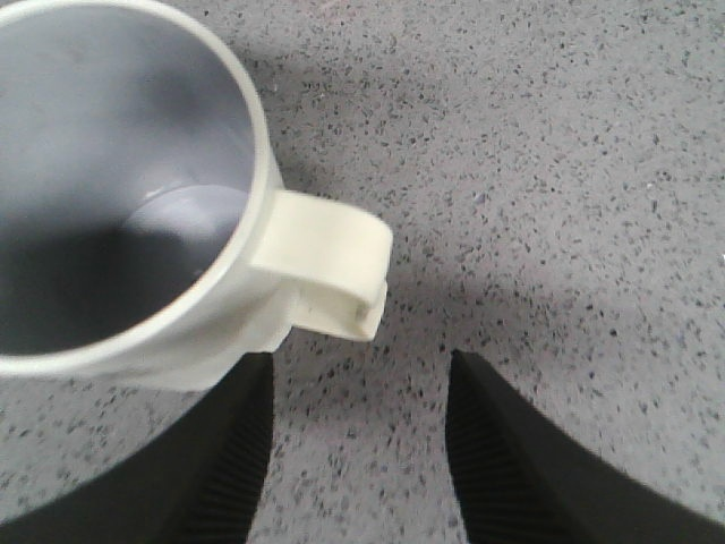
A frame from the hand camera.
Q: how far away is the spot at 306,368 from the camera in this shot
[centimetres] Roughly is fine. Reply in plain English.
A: Looking through the camera, the spot at 306,368 is about 19 centimetres away.
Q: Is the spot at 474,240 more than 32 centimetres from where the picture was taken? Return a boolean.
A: false
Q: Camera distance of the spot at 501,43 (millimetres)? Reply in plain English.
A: The range from the camera to the spot at 501,43 is 229 millimetres.
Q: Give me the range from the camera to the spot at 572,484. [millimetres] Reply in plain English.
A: The camera is separated from the spot at 572,484 by 69 millimetres.
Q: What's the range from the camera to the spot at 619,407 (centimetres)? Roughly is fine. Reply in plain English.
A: The distance between the lens and the spot at 619,407 is 18 centimetres.
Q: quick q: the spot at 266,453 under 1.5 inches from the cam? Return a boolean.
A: false
